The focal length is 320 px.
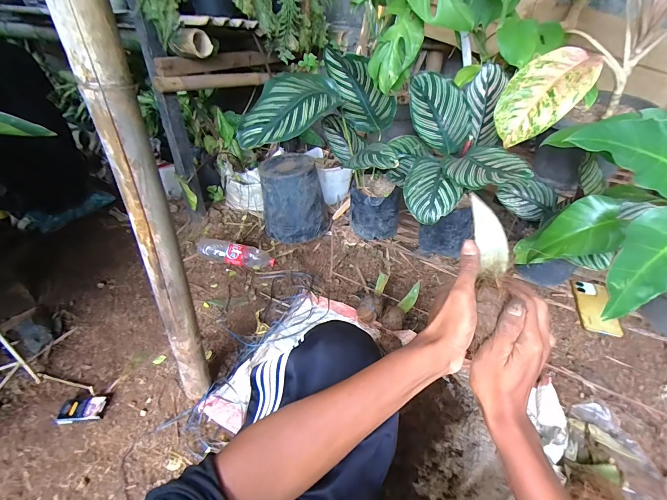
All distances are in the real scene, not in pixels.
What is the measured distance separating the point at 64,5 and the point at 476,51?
84.1 centimetres

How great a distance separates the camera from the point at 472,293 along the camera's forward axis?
0.331 m

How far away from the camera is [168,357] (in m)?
0.943

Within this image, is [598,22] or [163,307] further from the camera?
[598,22]

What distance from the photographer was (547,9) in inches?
40.86

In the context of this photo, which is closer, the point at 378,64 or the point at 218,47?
the point at 378,64

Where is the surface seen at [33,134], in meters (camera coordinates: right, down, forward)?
(-0.548, -0.211, 0.578)

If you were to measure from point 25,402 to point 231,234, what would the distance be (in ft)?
2.999

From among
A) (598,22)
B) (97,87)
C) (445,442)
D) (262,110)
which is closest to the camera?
(97,87)

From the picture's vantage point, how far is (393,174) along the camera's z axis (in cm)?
85.3

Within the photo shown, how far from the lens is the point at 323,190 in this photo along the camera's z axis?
1687 mm

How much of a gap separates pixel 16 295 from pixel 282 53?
129.0cm

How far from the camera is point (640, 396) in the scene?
91.9 centimetres

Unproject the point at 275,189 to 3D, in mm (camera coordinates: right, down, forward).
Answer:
(-247, -257, 1351)

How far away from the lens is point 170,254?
23.15 inches

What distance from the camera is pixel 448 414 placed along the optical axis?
2.783ft

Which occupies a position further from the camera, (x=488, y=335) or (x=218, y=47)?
(x=218, y=47)

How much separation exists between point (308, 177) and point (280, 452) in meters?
1.168

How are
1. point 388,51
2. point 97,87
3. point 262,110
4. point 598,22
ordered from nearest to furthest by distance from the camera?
1. point 97,87
2. point 388,51
3. point 262,110
4. point 598,22

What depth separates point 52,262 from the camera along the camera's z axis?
1.239 meters

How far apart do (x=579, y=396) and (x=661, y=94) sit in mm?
1005

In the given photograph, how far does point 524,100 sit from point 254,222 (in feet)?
4.128

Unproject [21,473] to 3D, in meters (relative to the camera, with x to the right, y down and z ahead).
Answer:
(-0.681, 0.486, 0.691)
